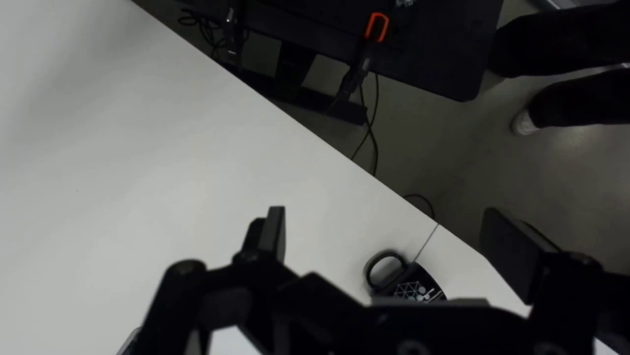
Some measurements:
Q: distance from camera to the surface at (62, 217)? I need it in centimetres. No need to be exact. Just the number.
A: 58
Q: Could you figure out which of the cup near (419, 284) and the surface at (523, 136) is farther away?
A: surface at (523, 136)
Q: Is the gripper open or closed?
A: The gripper appears to be open.
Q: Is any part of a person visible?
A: Yes, someone's legs.
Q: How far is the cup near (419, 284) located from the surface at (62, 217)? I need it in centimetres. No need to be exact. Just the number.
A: 58
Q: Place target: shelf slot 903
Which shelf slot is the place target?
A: Slot 903
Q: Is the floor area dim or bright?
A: Dim
